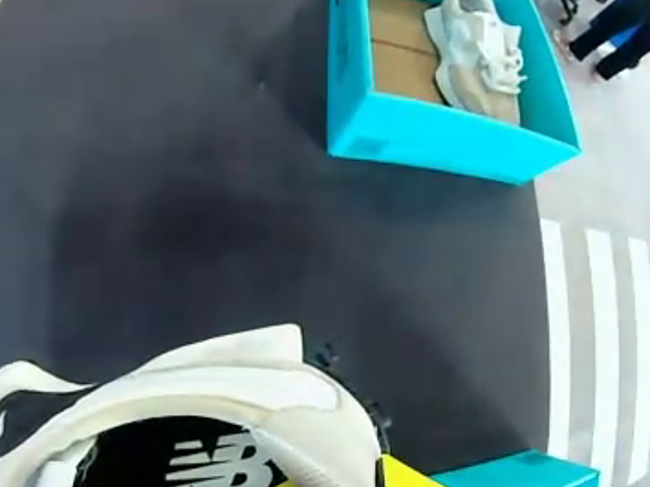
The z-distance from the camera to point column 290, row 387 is 9.6 cm.
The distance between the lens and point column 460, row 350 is 45.8 cm.
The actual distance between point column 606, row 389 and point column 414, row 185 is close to 177.5 cm.
